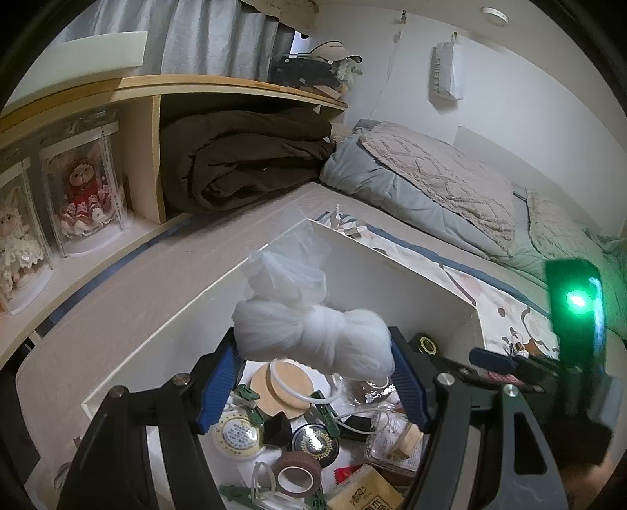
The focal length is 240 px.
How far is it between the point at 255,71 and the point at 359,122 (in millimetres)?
563

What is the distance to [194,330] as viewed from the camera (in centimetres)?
17.2

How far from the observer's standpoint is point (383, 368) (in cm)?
8.9

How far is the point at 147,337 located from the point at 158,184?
264 mm

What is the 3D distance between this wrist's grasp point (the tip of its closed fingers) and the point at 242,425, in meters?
0.133

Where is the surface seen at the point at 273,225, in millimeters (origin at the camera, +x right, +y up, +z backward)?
(-82, 96, -521)

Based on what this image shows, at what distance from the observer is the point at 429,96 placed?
817 millimetres

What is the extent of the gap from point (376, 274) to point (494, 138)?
3.692ft

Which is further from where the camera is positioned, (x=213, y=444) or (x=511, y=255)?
(x=511, y=255)

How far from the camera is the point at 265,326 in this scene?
0.312 feet

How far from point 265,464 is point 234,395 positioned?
2.94 inches

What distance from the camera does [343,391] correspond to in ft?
0.801

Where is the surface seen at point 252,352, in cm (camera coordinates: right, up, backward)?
(-2.6, -3.6, -9.8)

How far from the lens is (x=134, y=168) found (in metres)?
0.341

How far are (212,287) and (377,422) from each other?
0.207 meters

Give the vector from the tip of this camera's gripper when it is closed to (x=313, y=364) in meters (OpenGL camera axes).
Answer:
(0.001, -0.005, 0.035)

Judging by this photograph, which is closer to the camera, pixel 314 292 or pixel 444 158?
pixel 314 292

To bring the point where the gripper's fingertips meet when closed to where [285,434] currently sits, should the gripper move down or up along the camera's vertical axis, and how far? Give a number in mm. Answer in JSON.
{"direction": "down", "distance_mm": 108}

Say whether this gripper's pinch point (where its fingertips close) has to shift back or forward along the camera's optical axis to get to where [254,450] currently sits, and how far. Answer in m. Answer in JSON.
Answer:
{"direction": "forward", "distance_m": 0.033}

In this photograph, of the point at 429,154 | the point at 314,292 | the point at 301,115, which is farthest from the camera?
the point at 429,154

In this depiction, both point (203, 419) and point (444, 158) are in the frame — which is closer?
point (203, 419)

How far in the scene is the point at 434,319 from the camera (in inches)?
11.46

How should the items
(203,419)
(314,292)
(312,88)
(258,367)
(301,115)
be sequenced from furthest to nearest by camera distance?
(312,88) > (301,115) > (258,367) > (314,292) > (203,419)

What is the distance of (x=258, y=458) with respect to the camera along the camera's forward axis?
165 millimetres

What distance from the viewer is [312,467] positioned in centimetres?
14.6

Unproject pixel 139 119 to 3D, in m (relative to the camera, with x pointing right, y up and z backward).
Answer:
(-0.296, 0.258, -0.275)

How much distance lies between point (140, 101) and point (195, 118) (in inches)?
4.74
